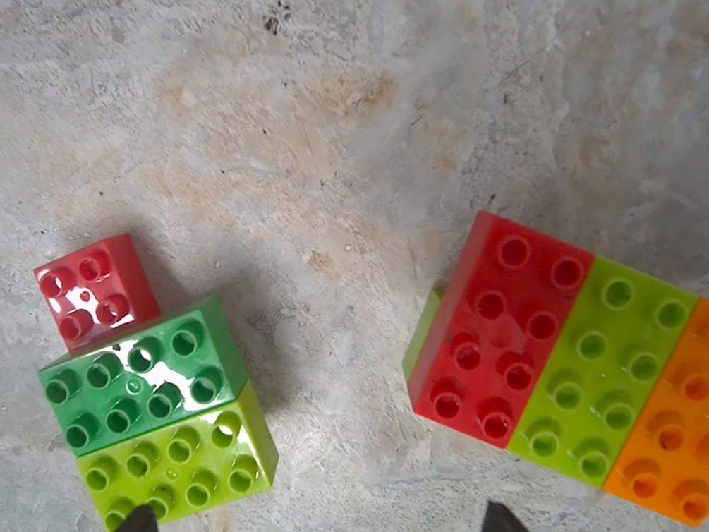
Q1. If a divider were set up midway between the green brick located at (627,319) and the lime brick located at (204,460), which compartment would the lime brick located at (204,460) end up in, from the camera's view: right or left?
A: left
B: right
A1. A: left

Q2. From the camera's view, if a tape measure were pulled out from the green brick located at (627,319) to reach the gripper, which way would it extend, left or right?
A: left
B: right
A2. A: left

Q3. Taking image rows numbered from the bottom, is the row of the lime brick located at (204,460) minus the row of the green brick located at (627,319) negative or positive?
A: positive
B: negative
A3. B: negative

